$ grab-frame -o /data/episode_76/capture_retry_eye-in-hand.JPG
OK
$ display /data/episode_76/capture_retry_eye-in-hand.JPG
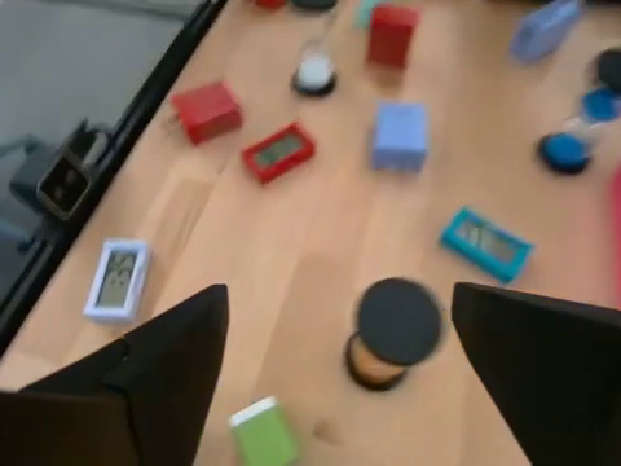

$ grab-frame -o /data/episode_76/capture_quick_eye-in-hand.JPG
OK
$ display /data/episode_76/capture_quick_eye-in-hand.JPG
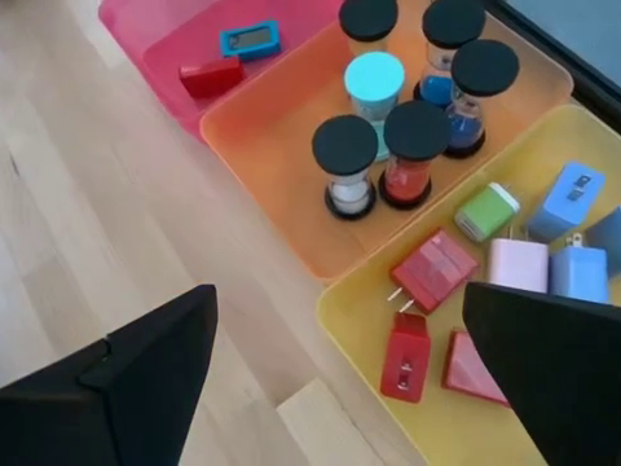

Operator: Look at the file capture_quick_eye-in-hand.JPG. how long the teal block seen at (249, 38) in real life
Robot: 2.5 inches
